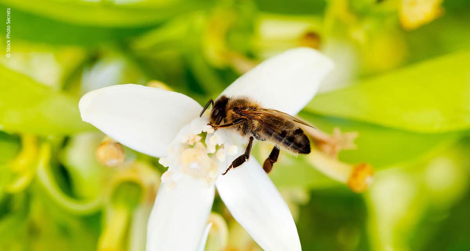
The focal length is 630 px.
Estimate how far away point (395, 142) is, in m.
0.091
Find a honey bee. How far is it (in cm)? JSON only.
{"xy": [258, 128], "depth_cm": 8.0}
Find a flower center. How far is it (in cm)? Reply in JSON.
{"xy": [199, 153], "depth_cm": 7.8}
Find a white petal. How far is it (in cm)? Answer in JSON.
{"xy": [138, 115], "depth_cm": 7.3}
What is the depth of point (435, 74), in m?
0.089
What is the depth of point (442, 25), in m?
0.104
